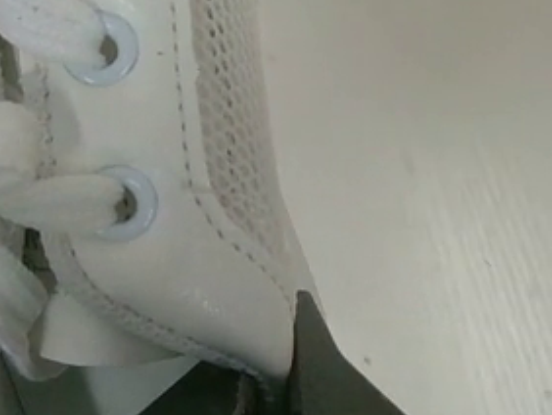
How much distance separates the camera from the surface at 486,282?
Approximately 13.3 inches.
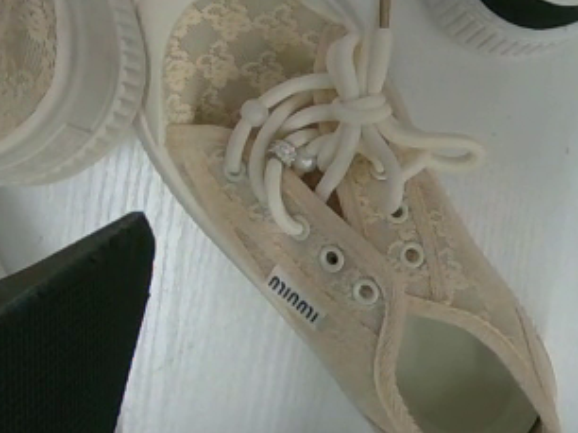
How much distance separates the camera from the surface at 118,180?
Approximately 12.4 inches.
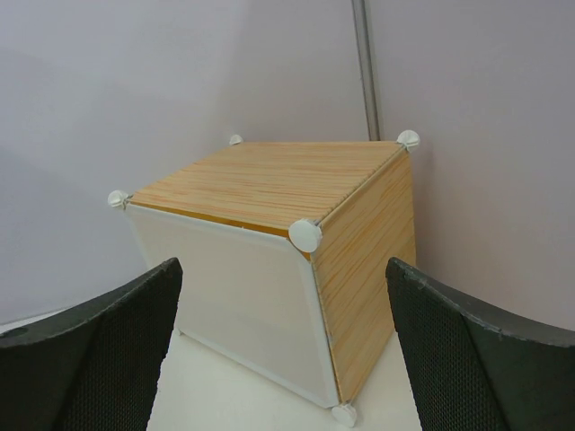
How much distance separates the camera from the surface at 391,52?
Approximately 26.0 inches.
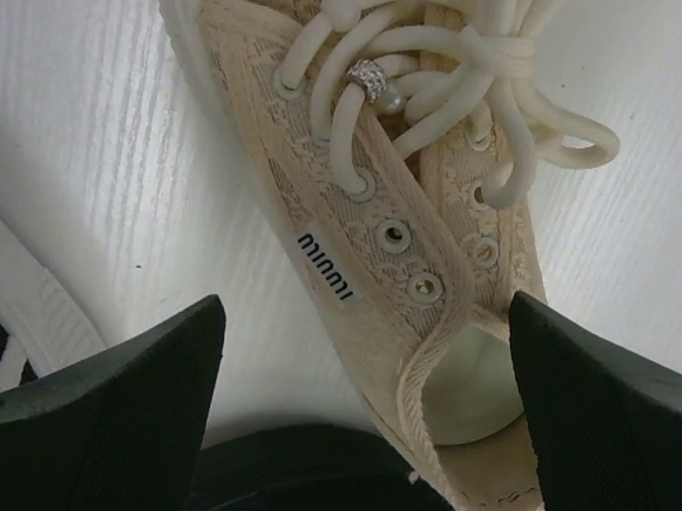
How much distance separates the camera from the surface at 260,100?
Approximately 5.4 inches.
